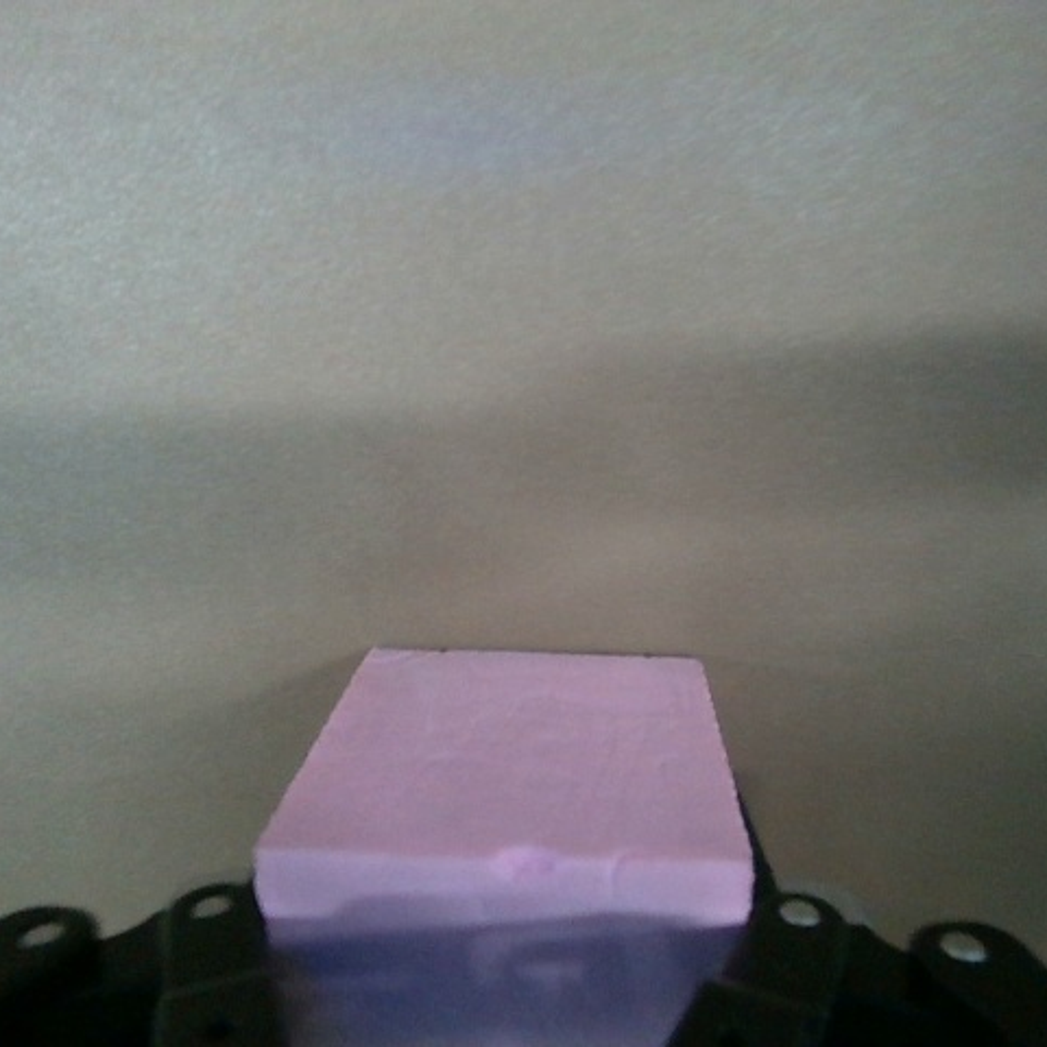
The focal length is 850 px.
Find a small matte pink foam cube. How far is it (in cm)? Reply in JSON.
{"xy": [478, 786], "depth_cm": 11.8}
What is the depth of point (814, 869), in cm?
17.1
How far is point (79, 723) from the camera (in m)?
0.161
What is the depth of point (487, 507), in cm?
15.1
